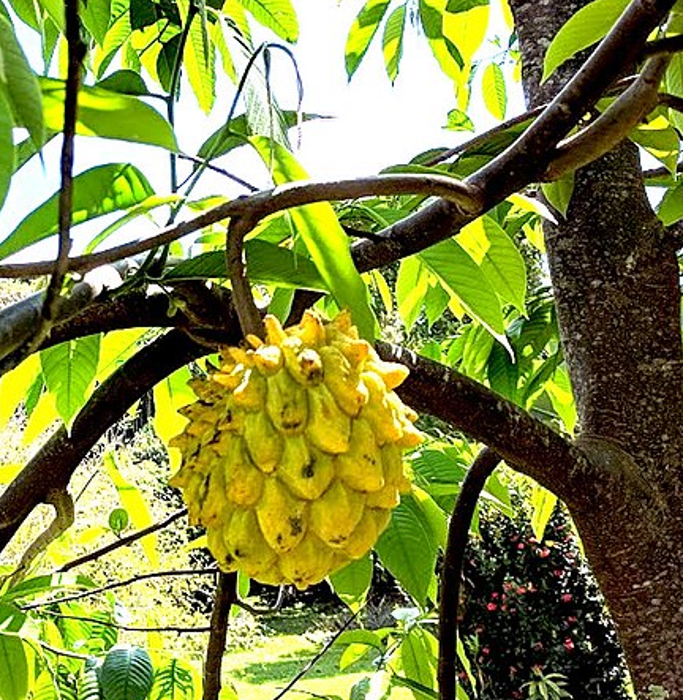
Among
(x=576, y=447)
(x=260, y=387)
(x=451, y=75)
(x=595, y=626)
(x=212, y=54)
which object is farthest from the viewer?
(x=595, y=626)

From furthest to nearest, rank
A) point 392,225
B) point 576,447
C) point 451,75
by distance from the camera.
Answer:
point 451,75
point 576,447
point 392,225

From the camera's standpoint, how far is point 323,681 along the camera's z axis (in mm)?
8230

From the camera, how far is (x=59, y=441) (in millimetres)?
785

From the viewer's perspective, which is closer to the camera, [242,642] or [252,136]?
[252,136]

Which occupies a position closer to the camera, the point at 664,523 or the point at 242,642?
the point at 664,523

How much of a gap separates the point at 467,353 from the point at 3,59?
112 cm

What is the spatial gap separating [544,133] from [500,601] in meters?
6.19

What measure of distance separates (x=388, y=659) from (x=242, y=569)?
1.00 metres

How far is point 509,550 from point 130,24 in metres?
5.79

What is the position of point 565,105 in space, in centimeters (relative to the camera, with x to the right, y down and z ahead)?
(13, -14, 58)

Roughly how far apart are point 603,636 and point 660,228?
5.95 meters

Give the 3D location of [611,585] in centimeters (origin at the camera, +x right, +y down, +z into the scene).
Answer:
(25, 22, 95)

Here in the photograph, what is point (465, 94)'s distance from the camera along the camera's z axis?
6.75 feet

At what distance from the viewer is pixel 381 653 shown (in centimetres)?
154

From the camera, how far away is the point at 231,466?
21.7 inches

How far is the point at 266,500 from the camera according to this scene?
548 mm

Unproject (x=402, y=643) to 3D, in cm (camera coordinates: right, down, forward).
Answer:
(9, 43, 146)

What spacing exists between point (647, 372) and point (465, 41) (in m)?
0.95

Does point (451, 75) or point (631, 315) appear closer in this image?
point (631, 315)

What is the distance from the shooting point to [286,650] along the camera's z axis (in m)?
10.5

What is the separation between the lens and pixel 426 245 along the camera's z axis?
0.66 meters

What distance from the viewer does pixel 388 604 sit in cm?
987
